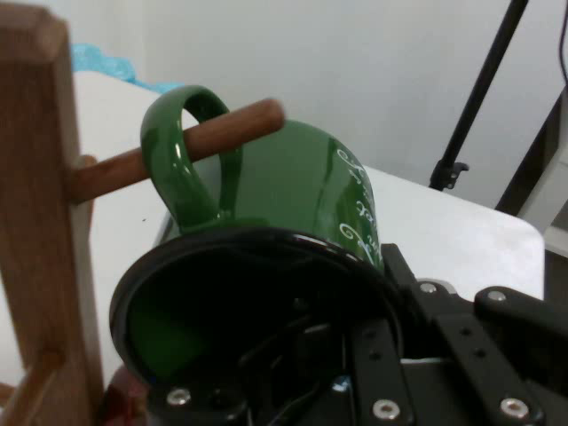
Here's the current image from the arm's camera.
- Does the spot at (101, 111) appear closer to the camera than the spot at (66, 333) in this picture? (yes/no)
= No.
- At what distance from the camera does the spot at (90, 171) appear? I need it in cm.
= 15.5
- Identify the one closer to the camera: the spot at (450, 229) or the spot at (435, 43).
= spot at (450, 229)
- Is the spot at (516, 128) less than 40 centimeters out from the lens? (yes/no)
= No.
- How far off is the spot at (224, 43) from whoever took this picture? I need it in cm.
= 104.8
